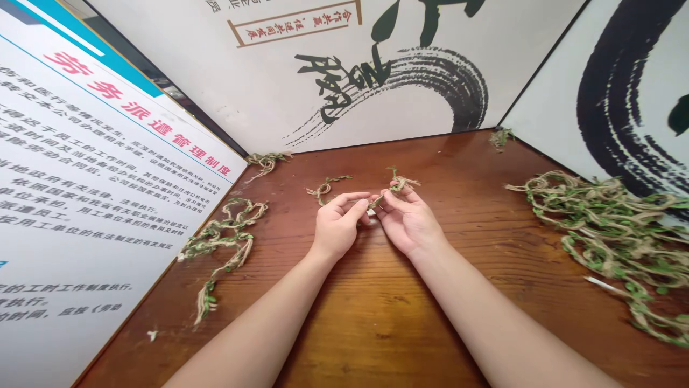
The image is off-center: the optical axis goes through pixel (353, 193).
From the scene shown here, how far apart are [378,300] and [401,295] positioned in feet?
0.105

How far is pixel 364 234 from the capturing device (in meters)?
0.300

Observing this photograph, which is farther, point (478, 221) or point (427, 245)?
point (478, 221)

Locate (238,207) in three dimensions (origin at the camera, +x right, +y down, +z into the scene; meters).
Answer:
(-0.265, 0.043, 0.390)

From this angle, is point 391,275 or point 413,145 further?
point 413,145

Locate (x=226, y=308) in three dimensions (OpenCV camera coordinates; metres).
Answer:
(-0.186, 0.224, 0.248)

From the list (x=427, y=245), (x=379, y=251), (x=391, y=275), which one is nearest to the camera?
(x=427, y=245)

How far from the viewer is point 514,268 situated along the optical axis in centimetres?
23.0

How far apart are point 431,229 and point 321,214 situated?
0.149 meters

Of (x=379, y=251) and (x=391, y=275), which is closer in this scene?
(x=391, y=275)

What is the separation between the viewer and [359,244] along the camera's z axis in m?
0.286

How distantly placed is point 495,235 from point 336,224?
0.808 feet

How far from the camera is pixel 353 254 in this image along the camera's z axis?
0.275 meters

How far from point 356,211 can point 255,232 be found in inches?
8.98

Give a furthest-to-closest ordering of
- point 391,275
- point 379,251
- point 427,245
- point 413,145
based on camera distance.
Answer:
point 413,145
point 379,251
point 391,275
point 427,245

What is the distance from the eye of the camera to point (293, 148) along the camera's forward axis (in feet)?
1.582

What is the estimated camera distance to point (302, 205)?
35.7 centimetres

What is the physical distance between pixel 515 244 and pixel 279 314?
335 millimetres

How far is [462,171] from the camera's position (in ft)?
1.197

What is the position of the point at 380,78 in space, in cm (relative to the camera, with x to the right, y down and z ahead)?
(5.1, -29.8, 33.0)

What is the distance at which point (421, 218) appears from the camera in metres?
0.223

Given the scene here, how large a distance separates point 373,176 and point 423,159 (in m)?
0.138

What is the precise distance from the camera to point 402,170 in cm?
39.2
